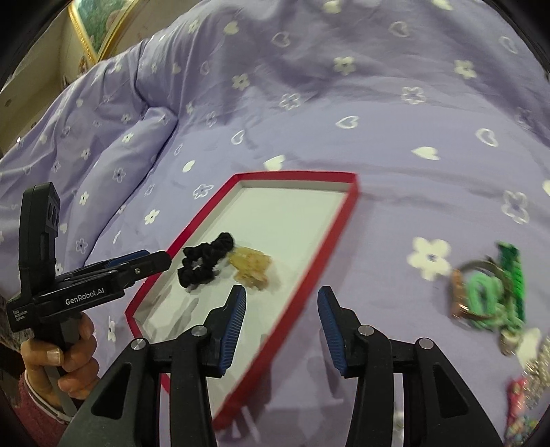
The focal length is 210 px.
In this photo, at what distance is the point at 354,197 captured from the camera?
218 mm

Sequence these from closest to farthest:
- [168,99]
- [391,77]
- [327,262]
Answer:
1. [327,262]
2. [391,77]
3. [168,99]

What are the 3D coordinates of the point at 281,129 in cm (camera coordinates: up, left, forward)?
(20.4, -0.4, 36.9)

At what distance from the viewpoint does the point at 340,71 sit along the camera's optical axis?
0.303 m

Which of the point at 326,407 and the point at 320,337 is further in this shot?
the point at 320,337

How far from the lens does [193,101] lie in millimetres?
505

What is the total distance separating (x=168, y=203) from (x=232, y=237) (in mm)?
248

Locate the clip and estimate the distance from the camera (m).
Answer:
(251, 266), 0.196 m

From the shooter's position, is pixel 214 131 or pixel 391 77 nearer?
pixel 391 77

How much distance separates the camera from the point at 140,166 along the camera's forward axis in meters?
0.546

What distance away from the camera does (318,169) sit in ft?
0.952

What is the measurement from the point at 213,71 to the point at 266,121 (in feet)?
0.757

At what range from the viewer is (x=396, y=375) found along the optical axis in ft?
0.353

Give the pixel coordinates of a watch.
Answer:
(488, 292)

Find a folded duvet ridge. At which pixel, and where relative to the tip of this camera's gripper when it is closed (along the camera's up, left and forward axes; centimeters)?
(138,144), offset (33.1, 46.0, 39.6)

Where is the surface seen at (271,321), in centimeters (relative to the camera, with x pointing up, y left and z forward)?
(-7.6, 0.7, 17.6)

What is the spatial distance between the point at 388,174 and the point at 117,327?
43.8 cm

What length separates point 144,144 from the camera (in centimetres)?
54.1

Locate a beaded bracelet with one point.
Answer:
(519, 395)

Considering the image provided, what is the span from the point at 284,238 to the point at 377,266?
0.106m

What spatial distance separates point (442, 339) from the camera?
0.360ft
